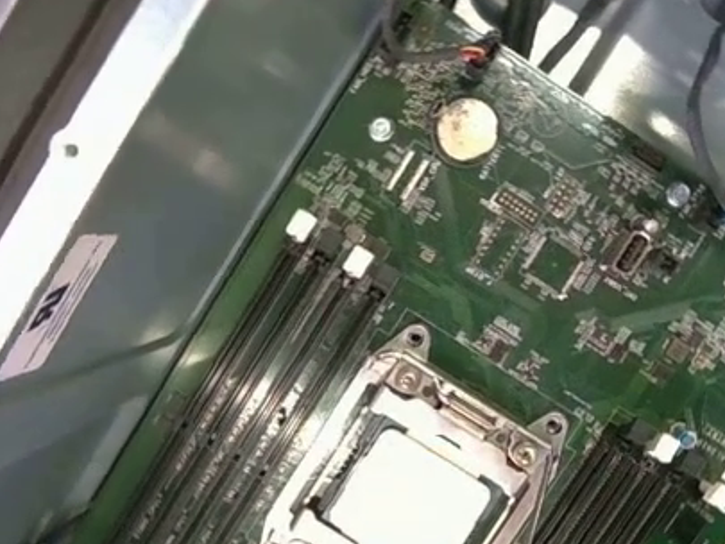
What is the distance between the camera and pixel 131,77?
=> 3.5 in.
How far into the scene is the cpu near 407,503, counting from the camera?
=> 9.0 in.
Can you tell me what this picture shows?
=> It shows a green computer motherboard in a metal case, with a processor in its socket, memory slots on both sides of it and a round coin-cell battery near the top.
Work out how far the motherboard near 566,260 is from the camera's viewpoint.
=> 9.1 in.
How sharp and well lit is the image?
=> Slightly soft, with bright, overexposed reflections
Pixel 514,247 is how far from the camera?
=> 9.2 in.
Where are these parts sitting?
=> Inside a metal computer case
